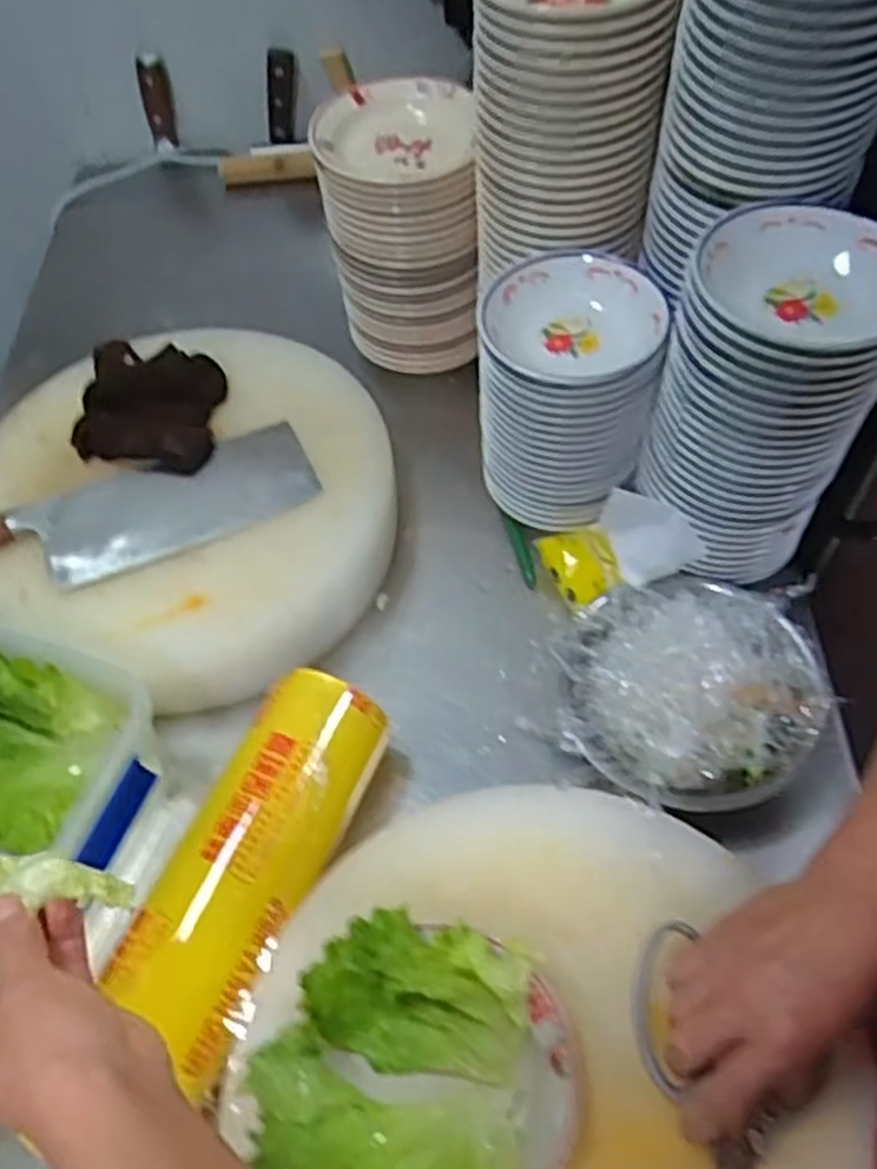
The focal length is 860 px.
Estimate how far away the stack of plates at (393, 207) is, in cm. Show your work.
Edge pixels: (395, 78), (402, 374)
True span ≈ 28.3 cm
Span in pixels = √((402 - 395)² + (374 - 78)²) = 296 px
Depth = focal length × true span / span in pixels = 860 × 28.3 / 296 = 82.2 cm
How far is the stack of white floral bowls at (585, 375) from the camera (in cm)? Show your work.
Edge pixels: (570, 252), (570, 529)
True span ≈ 22.7 cm
Span in pixels = 529 - 252 = 277 px
Depth = focal length × true span / span in pixels = 860 × 22.7 / 277 = 70.5 cm
